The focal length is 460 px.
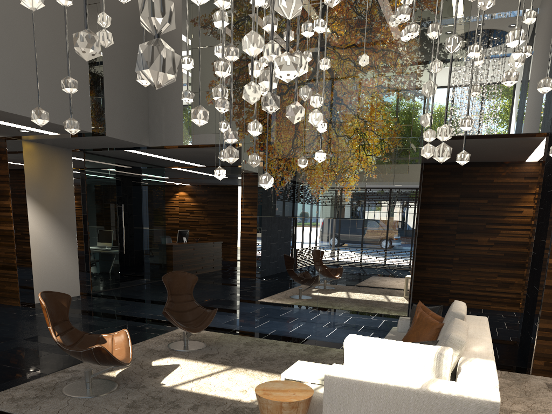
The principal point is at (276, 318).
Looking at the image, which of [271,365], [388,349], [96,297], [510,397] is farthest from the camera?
[96,297]

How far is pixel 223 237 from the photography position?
17.7m

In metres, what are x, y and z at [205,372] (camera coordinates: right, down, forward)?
(-0.75, 0.57, 4.94)

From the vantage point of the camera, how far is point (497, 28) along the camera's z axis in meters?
5.87

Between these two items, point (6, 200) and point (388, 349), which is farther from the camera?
point (6, 200)

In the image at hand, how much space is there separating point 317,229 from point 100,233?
16.3 ft

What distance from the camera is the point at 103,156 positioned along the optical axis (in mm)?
9543

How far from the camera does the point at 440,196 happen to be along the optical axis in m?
9.18

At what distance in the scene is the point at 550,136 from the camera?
18.9 ft

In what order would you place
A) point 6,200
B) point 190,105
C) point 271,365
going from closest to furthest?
1. point 271,365
2. point 190,105
3. point 6,200

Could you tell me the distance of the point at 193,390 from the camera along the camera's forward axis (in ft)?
14.6

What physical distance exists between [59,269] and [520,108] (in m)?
7.99

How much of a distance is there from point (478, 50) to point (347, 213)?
19.3ft

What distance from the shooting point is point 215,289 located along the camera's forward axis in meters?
10.7

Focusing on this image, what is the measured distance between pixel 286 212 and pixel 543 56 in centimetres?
369

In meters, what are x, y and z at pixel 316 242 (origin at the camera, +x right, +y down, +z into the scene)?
(0.63, -1.20, 7.29)

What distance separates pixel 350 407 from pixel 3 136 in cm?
751

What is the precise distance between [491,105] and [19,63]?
5981 mm

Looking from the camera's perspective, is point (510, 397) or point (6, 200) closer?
point (510, 397)

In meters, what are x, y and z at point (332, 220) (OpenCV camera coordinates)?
(0.86, -1.51, 7.13)

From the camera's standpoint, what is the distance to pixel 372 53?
564cm

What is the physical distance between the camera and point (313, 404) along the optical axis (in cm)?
332

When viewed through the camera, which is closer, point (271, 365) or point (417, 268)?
point (271, 365)
